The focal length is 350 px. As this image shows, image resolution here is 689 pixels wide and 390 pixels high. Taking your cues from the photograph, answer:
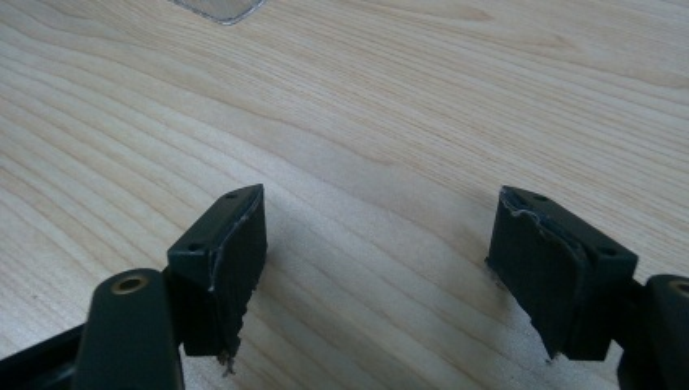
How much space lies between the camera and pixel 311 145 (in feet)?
0.41

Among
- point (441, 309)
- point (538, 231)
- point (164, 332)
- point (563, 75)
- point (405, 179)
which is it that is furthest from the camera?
point (563, 75)

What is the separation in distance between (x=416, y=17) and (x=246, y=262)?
13.7 centimetres

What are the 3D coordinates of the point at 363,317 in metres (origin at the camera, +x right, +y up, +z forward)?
(0.005, -0.034, 0.098)

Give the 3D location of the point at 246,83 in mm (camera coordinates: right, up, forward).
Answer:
(-39, 44, 140)

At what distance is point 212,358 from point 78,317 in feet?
0.13

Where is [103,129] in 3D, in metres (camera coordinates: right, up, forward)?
(-0.089, 0.024, 0.130)

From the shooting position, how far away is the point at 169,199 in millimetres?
116

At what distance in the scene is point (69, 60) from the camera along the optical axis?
14.8 centimetres

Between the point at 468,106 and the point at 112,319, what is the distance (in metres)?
0.13

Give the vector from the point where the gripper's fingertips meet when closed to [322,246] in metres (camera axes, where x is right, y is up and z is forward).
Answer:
(-0.015, -0.009, -0.004)

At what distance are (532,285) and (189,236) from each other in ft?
0.23

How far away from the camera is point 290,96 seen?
13.7cm

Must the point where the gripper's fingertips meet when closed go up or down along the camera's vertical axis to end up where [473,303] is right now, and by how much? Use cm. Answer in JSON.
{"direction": "down", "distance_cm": 2.4}

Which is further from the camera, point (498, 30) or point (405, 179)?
point (498, 30)

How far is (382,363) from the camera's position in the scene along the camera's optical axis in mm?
93

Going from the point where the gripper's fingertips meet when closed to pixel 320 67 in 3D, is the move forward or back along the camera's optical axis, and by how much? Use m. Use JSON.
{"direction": "forward", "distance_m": 0.032}

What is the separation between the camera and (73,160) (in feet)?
0.41

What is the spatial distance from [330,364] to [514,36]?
0.15 metres

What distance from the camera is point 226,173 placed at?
0.12 m

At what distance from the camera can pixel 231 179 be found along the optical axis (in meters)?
0.12

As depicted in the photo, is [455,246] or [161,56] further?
[161,56]

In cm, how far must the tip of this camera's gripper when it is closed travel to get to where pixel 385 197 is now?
0.8

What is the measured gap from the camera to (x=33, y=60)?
147 millimetres

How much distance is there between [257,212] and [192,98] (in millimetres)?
76

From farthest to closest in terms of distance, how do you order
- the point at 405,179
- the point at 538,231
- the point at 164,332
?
the point at 405,179 → the point at 538,231 → the point at 164,332

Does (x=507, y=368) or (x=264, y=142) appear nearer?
(x=507, y=368)
